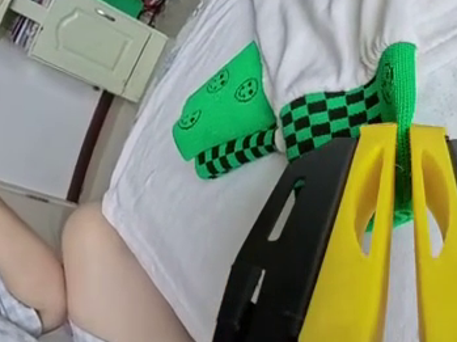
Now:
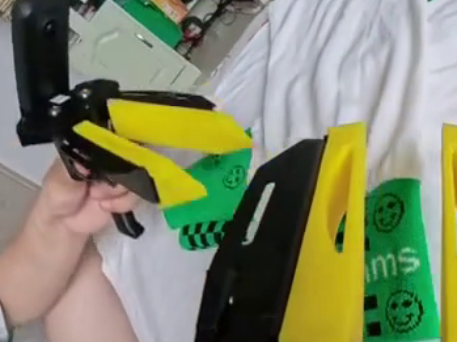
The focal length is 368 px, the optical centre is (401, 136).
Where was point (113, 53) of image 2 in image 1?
[76, 34]
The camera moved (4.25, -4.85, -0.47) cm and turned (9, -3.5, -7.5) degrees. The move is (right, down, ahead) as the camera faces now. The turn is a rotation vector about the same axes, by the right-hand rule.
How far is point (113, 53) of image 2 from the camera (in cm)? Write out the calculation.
In image 1: (76, 34)
Lens distortion: too large to triangulate
Depth ≈ 165.5 cm
